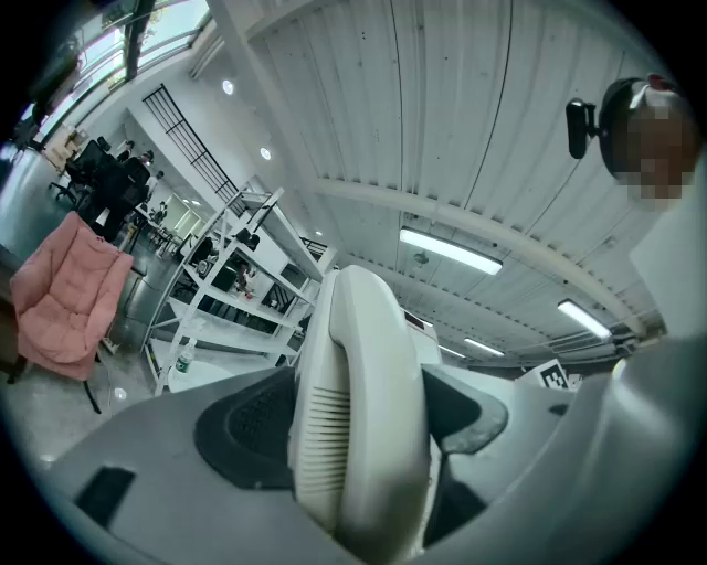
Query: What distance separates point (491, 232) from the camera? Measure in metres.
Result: About 1.358 m
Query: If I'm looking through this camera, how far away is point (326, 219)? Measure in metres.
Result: About 2.668 m
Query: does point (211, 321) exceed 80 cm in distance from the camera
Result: Yes
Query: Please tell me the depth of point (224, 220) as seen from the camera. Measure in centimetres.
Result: About 123.7 cm
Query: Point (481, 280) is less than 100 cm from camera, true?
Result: No
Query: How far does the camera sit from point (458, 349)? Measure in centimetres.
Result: About 511.7 cm
